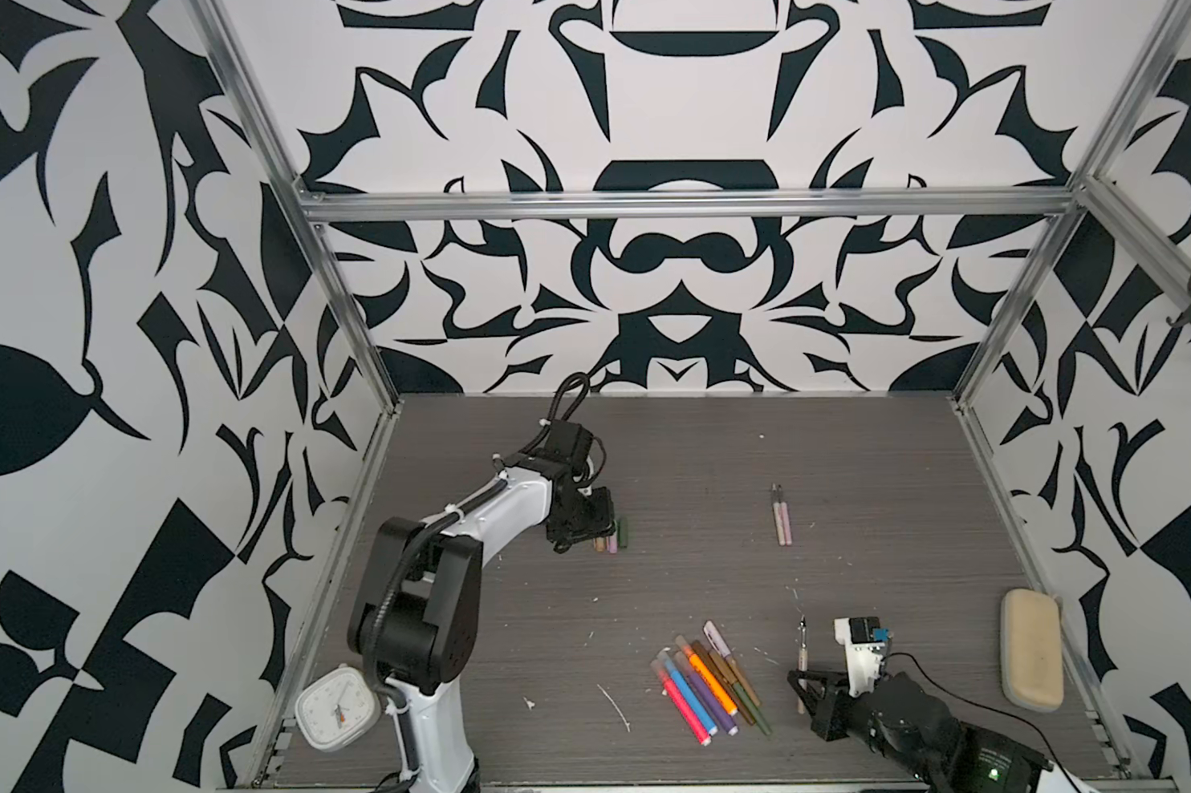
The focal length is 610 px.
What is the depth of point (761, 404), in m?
1.268
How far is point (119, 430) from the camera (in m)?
0.645
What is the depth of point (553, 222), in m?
0.994
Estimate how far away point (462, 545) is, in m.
0.517
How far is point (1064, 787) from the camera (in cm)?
57.4
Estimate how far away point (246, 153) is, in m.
0.868
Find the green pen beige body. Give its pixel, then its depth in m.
(775, 509), 1.055 m
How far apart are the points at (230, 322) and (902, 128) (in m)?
0.983
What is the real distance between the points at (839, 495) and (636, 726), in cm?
52.4
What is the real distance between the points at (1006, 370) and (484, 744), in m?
1.102
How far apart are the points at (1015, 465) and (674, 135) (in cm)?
85.0
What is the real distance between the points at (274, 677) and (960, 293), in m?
1.304
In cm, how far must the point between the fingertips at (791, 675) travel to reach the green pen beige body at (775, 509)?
31.6
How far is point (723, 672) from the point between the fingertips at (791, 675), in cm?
10.2
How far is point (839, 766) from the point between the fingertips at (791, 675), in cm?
13.1
